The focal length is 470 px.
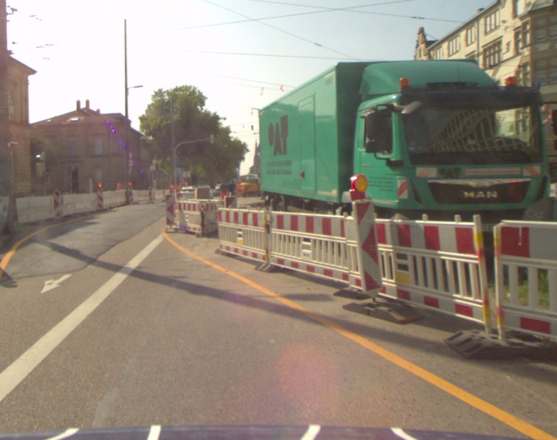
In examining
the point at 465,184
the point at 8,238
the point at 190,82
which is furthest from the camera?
the point at 190,82

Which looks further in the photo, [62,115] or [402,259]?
[62,115]

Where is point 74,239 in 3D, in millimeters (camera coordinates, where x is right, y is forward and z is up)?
(-6063, 12984, -611)

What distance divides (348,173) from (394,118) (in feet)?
5.93

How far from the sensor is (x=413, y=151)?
8305mm

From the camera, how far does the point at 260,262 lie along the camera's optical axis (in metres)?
8.74

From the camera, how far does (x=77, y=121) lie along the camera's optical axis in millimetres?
58000

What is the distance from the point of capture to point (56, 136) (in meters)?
57.9

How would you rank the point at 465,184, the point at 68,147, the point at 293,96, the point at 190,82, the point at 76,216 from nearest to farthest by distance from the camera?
the point at 465,184, the point at 293,96, the point at 76,216, the point at 68,147, the point at 190,82

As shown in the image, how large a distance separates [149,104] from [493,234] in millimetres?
73141

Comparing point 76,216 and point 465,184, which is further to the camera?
point 76,216

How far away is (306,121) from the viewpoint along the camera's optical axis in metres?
10.4

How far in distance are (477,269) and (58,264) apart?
773cm

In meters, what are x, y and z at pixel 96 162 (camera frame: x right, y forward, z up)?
(-24.45, 58.69, 7.55)

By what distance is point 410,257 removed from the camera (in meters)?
5.59

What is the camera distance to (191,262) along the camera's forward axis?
32.8 feet

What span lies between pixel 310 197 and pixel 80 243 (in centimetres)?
660

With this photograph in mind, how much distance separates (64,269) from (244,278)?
11.9 ft

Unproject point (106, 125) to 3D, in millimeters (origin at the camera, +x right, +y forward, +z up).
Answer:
(-22898, 58434, 12571)

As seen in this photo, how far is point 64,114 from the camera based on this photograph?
2397 inches

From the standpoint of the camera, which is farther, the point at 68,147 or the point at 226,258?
the point at 68,147

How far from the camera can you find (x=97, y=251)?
36.5ft

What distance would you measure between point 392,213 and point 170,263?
15.9ft
